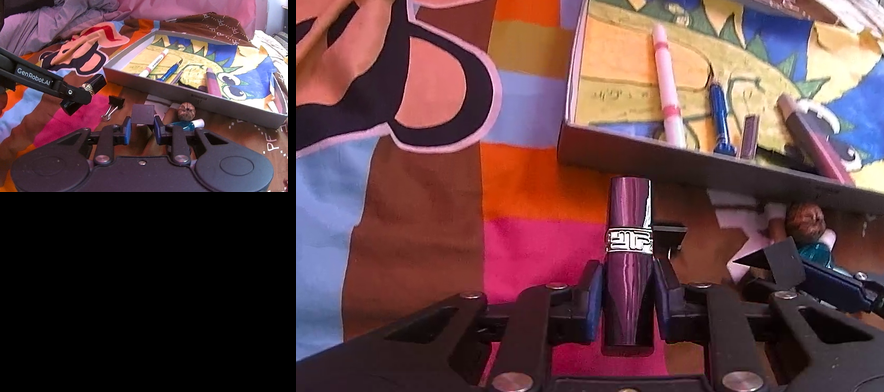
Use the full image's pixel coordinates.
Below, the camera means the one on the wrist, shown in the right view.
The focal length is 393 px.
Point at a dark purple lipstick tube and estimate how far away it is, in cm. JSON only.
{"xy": [629, 247], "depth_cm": 15.0}
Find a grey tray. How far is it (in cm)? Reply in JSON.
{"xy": [728, 166], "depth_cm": 23.6}
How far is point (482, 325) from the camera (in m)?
0.088
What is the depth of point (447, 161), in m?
0.213
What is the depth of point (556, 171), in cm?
23.4
